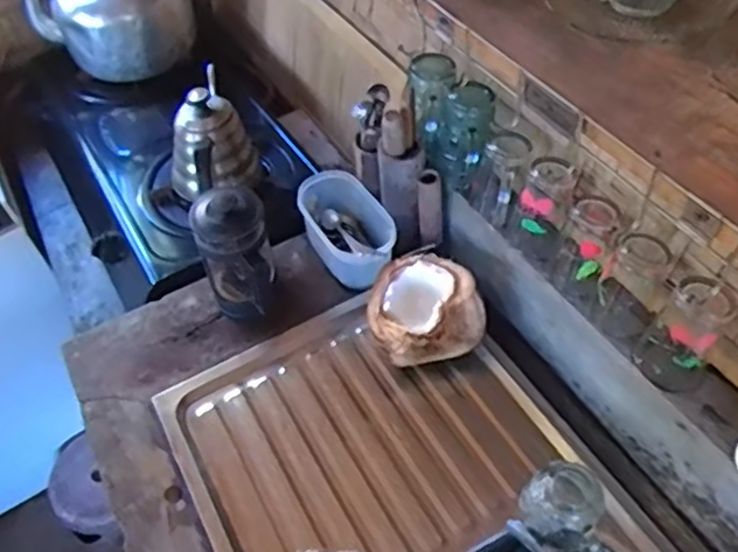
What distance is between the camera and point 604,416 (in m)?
0.77

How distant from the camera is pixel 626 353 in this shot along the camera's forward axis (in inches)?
28.17

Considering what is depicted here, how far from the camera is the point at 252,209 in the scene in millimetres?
804

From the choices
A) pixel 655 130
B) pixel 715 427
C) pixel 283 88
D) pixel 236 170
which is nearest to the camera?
pixel 655 130

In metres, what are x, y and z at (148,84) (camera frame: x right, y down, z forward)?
(-0.432, -0.376, 1.284)

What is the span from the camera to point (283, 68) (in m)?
1.35

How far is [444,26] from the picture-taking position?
573 mm

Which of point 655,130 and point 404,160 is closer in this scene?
point 655,130

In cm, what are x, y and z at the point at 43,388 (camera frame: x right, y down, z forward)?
(-70.4, 24.2, 145.3)

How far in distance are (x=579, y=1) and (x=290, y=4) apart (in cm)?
82.2

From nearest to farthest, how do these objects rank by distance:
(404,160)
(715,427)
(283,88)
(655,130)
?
(655,130)
(715,427)
(404,160)
(283,88)

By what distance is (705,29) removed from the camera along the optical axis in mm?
474

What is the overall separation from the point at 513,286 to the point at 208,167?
45.8 cm

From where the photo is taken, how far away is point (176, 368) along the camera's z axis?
0.87m

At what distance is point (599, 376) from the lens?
76.2 centimetres

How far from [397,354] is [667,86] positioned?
1.405 feet

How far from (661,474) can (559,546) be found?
13.2cm

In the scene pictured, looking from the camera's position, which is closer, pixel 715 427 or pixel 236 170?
pixel 715 427

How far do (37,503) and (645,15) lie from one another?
1.70 metres

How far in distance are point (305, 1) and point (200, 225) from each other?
1.828 feet

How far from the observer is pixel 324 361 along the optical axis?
2.846ft

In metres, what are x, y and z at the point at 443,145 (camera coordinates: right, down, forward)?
(0.092, -0.163, 0.826)

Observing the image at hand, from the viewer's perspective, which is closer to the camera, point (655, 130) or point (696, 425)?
point (655, 130)
